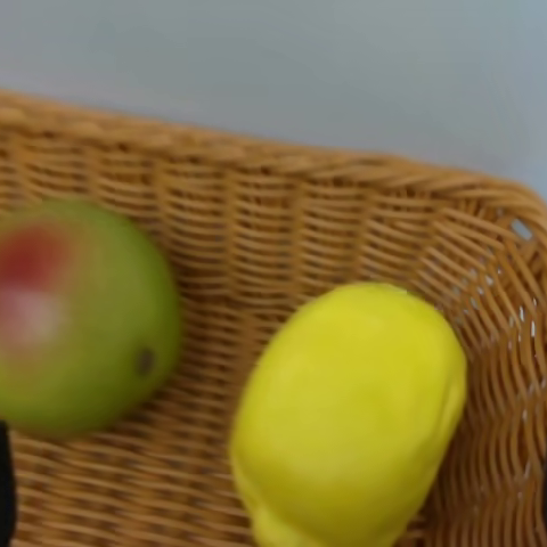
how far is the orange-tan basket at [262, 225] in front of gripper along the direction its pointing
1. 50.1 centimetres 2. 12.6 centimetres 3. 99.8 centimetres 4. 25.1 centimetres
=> 2
